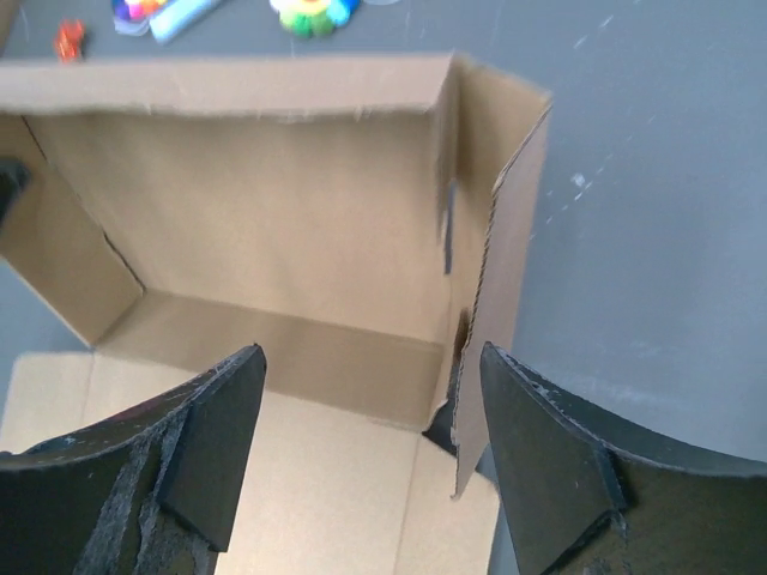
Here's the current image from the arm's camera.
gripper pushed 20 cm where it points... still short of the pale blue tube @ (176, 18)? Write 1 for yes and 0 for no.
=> 1
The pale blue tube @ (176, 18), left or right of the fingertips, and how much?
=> 7 in to the left
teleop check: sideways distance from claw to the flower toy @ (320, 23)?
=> 2 in to the left
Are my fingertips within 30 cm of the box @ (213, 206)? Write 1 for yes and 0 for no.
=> 1
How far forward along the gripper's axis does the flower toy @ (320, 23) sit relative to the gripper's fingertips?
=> 13 in
